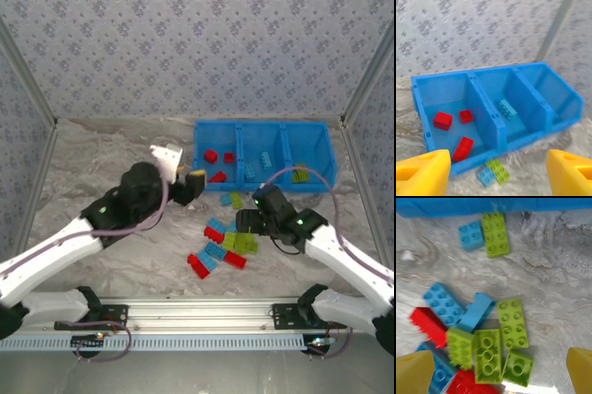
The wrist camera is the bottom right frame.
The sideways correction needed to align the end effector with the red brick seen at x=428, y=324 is 0.091 meters left.
